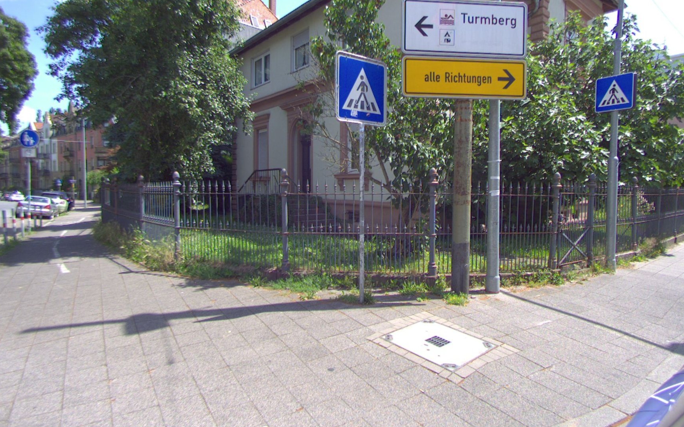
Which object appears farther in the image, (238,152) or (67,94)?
(238,152)

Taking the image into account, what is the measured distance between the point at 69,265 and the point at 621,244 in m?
10.9

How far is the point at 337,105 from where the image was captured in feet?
15.5

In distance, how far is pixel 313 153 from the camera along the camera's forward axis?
1374cm

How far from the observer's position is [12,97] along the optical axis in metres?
28.6

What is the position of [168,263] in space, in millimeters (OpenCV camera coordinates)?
(-2958, 826, 6794)

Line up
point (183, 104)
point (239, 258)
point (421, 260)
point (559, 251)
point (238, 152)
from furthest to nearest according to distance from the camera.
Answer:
1. point (238, 152)
2. point (183, 104)
3. point (559, 251)
4. point (421, 260)
5. point (239, 258)

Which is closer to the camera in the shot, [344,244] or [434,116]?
[434,116]

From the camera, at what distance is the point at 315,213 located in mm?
12612

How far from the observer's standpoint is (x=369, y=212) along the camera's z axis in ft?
38.3

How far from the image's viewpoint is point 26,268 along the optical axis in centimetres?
714

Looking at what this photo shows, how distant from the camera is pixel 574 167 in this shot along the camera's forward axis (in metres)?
9.69

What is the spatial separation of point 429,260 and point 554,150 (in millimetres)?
4502

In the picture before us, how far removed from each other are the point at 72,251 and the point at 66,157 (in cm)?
7715

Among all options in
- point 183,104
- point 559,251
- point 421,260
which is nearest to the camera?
point 421,260

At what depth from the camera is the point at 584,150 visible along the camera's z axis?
27.0 ft

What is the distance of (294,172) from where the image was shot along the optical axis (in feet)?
49.8

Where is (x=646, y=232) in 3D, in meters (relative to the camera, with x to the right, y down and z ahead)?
(6.82, 0.41, 8.76)

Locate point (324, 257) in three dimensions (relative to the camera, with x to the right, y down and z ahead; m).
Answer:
(-0.28, 0.69, 6.50)

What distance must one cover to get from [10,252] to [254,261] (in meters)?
6.81

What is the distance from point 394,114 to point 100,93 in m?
6.74

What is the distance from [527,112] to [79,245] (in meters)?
11.8

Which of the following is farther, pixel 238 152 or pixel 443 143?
pixel 238 152
